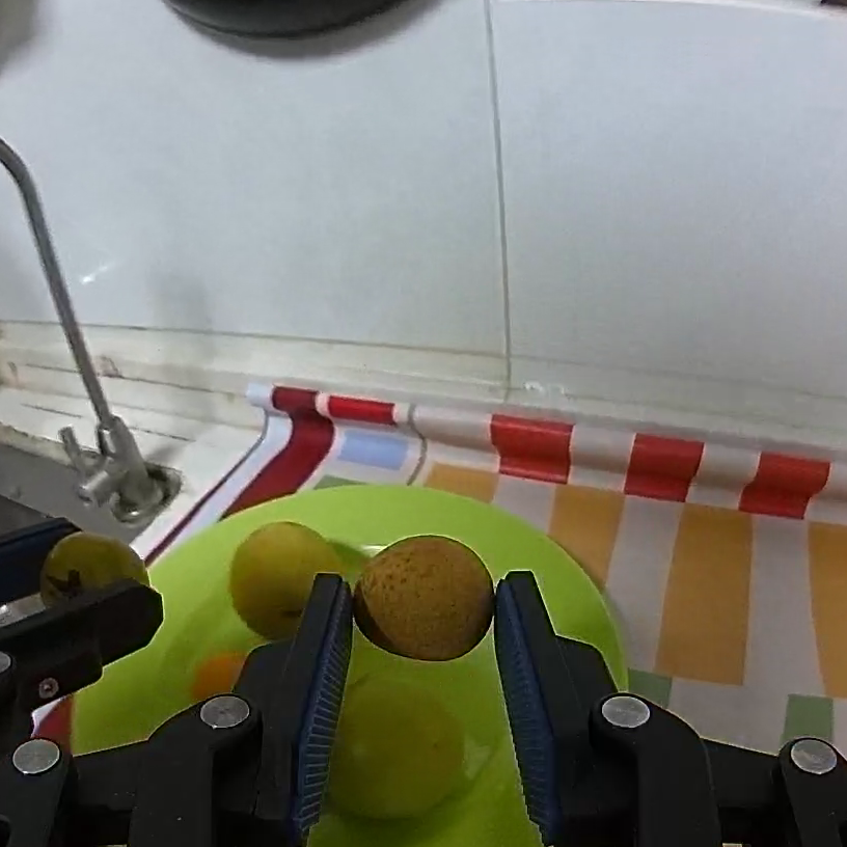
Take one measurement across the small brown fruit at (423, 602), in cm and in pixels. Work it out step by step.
Physical span ≈ 2.3 cm
Edges: (420, 659), (427, 536)
Apparent span = √((427 - 420)² + (659 - 536)²) = 123 px
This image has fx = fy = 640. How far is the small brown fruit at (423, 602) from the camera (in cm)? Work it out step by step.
Distance = focal length · physical span / apparent span = 640 · 2.3 / 123 = 12.0 cm
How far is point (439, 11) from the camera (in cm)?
24.9
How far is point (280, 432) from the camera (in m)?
0.41
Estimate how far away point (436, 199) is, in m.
0.30
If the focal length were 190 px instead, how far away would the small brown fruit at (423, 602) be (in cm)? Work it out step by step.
Distance = focal length · physical span / apparent span = 190 · 2.3 / 123 = 3.6 cm
